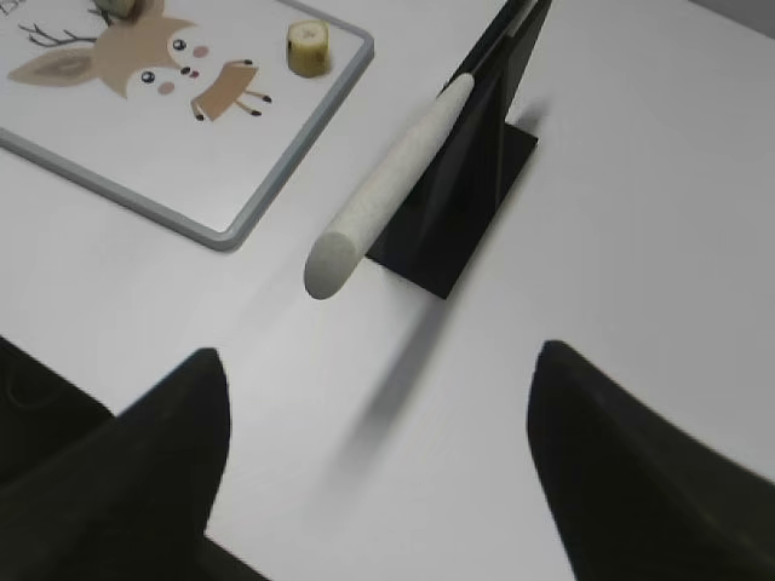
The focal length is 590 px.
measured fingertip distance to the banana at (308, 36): 15 in
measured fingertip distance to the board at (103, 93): 15 in
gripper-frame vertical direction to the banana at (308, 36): up
